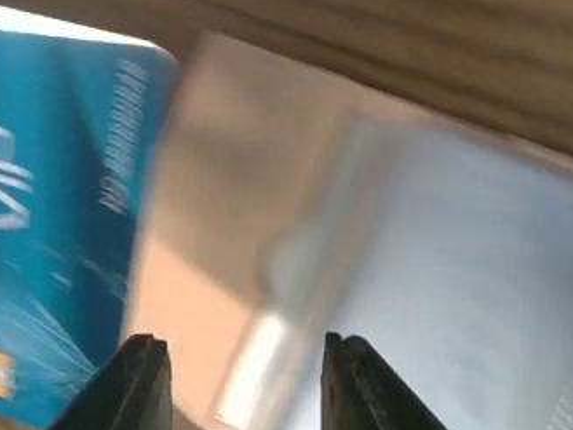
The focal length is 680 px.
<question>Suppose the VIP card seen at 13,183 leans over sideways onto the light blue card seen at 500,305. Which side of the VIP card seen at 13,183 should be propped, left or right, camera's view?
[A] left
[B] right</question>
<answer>[B] right</answer>
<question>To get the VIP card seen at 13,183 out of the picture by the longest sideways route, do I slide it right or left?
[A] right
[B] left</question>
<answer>[A] right</answer>
